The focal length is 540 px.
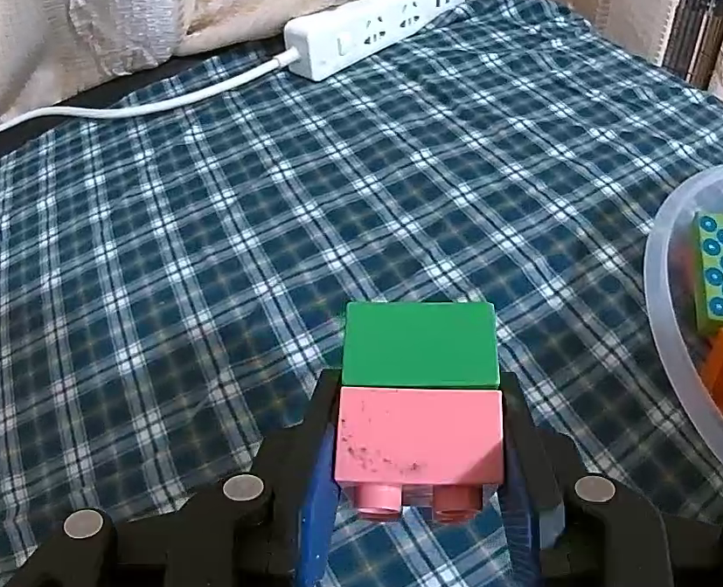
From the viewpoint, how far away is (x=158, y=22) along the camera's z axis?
1.145 ft

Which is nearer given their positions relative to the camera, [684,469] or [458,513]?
[458,513]

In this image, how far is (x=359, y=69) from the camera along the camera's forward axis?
0.388 metres

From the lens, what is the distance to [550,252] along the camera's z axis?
254 millimetres

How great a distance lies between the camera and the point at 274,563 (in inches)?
2.80

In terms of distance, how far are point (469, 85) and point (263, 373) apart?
0.256 metres

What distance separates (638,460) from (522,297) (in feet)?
0.302

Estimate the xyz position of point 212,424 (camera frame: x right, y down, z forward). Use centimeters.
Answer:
(-6.2, 5.5, 21.3)

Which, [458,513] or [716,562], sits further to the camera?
[458,513]

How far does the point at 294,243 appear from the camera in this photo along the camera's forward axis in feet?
0.904

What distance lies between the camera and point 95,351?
243 millimetres

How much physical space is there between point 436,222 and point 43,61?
344mm

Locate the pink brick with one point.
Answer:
(419,438)

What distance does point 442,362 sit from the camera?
10.5 cm

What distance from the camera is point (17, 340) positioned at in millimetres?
249

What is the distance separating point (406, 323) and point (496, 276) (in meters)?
0.149

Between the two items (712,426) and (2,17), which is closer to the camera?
(712,426)

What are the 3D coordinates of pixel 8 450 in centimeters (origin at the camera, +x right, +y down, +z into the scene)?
(-16.9, 7.8, 20.9)
